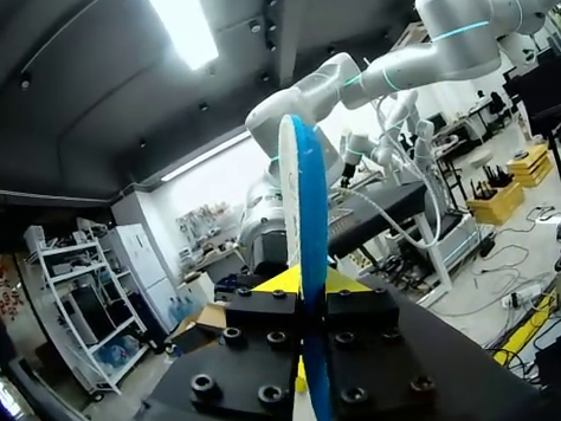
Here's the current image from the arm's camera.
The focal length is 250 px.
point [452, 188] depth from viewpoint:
194.6 centimetres
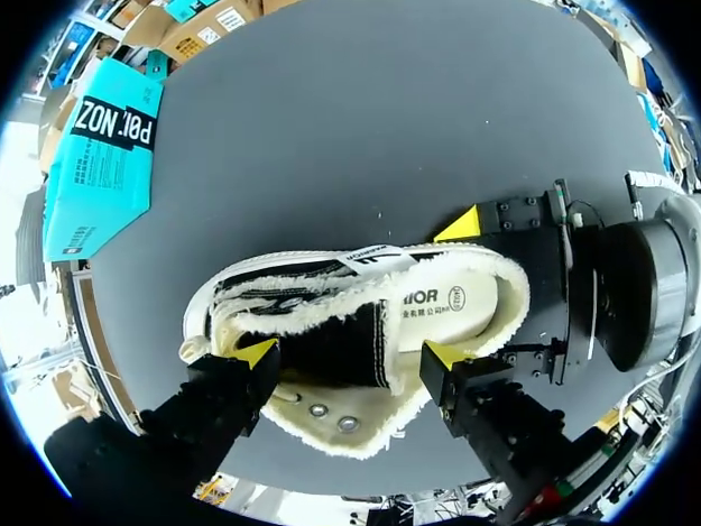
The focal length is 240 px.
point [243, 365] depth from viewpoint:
7.7 centimetres
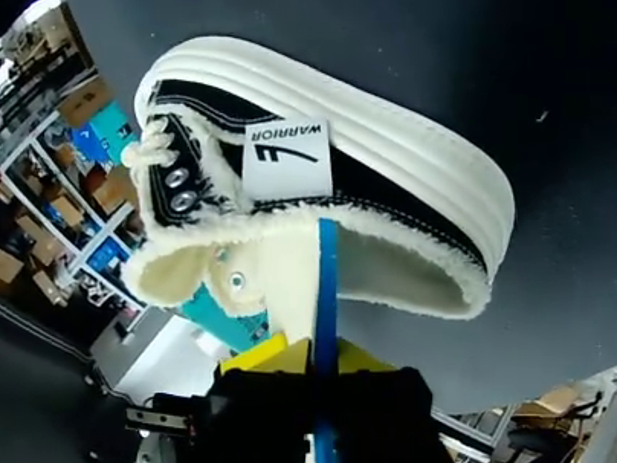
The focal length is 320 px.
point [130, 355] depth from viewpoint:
318.3 centimetres
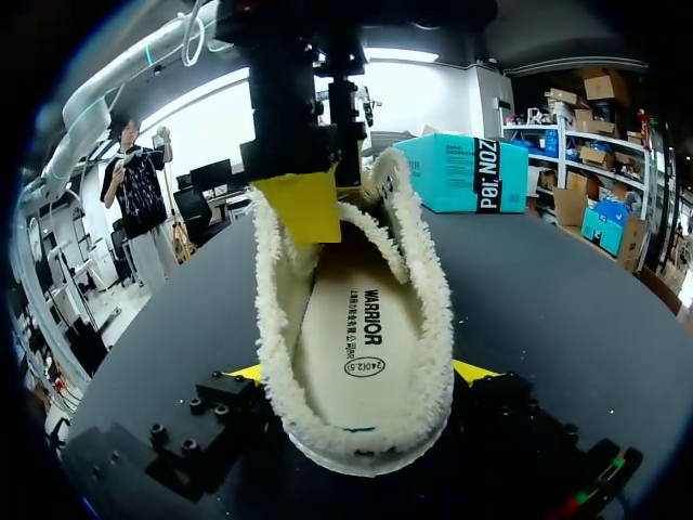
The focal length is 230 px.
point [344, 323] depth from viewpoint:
11.4 centimetres
